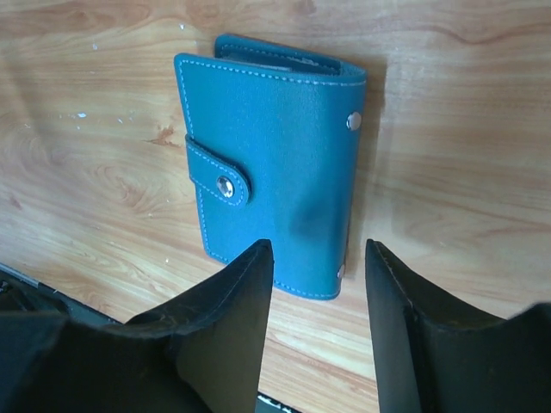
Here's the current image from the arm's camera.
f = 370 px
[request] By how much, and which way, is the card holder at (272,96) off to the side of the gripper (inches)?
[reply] Roughly 0.4in to the left.
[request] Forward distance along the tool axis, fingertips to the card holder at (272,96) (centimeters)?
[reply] 3.0cm in the pointing direction.
